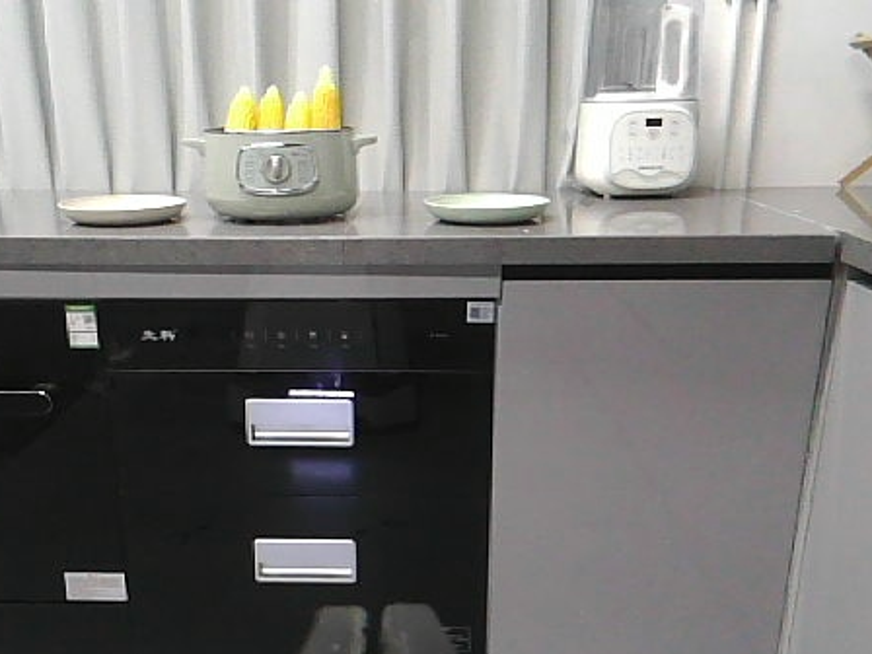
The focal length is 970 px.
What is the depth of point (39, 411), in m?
1.458
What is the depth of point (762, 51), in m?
1.817
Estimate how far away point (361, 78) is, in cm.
188.8
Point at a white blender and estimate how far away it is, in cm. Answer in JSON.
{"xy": [639, 108], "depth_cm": 167.6}
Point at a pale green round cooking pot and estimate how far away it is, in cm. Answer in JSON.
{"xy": [263, 174], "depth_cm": 142.3}
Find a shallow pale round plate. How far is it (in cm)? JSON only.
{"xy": [526, 209], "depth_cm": 143.1}
